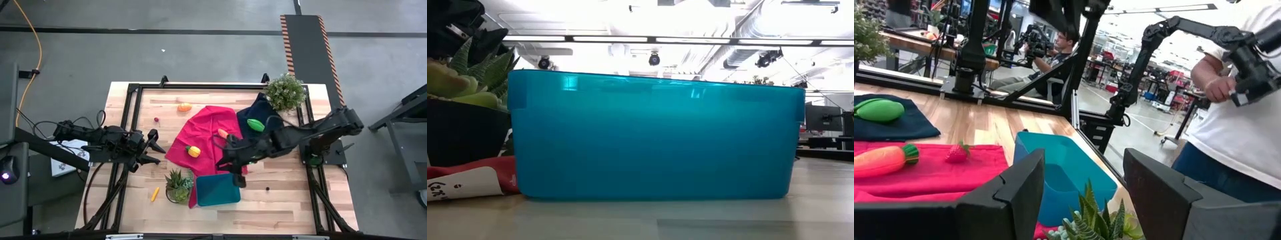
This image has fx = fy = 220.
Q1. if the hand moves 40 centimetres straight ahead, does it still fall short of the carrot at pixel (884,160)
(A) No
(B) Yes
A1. A

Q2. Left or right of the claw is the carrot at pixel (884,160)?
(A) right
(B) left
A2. B

